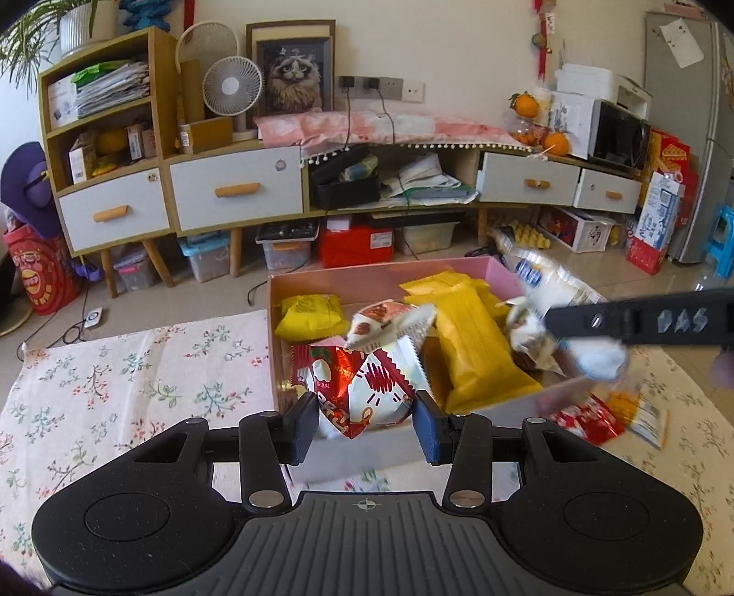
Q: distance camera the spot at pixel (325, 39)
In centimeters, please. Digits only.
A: 83.5
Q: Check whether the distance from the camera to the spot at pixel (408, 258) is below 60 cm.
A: No.
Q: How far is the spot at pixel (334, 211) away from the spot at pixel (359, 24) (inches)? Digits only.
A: 27.6
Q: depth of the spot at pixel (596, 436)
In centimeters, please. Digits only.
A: 20.6
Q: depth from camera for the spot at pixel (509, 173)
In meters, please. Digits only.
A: 1.003
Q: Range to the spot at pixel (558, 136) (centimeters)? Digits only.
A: 106.9
